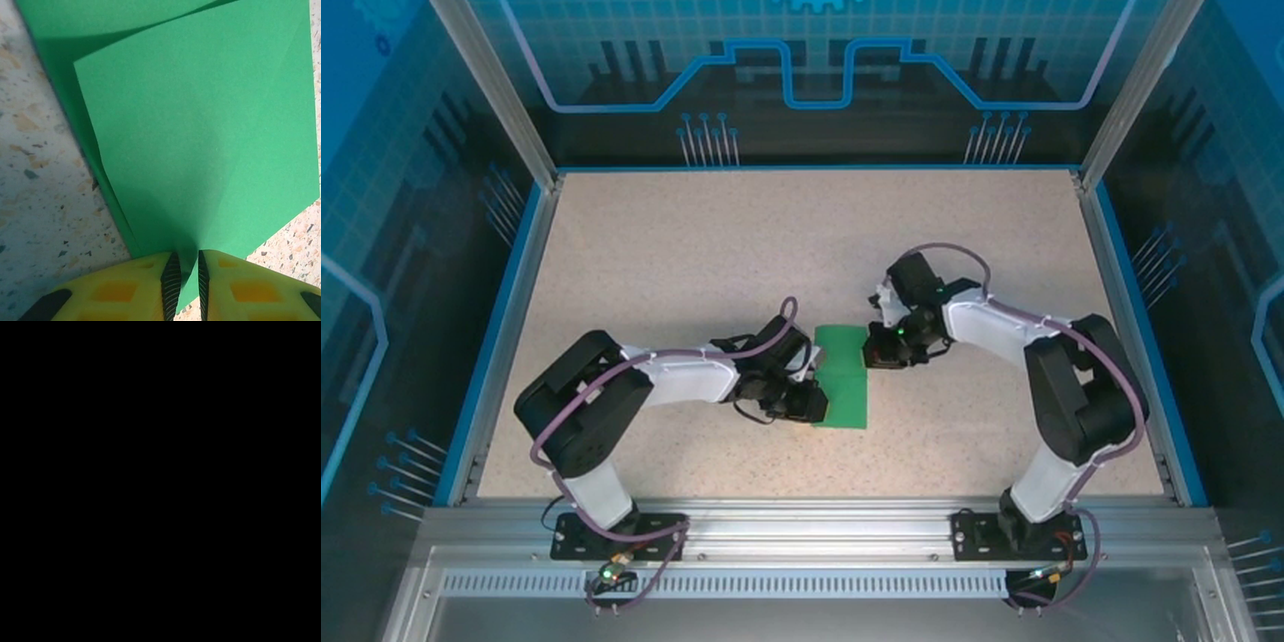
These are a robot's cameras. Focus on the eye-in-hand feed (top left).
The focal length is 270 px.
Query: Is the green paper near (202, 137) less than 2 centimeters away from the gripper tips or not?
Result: no
